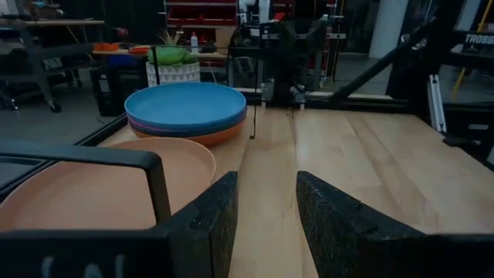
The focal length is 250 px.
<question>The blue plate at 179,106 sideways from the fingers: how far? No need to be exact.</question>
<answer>About 139 millimeters to the left.</answer>
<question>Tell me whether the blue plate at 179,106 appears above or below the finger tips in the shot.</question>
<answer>The blue plate at 179,106 appears above the finger tips in the shot.</answer>
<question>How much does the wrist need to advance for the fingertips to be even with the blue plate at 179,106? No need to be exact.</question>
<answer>Something like 355 millimeters.</answer>
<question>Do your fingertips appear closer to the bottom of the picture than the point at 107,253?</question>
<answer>No.</answer>
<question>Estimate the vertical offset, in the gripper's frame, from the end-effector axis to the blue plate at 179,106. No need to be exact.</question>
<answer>It's 42 millimeters down in the gripper's frame.</answer>
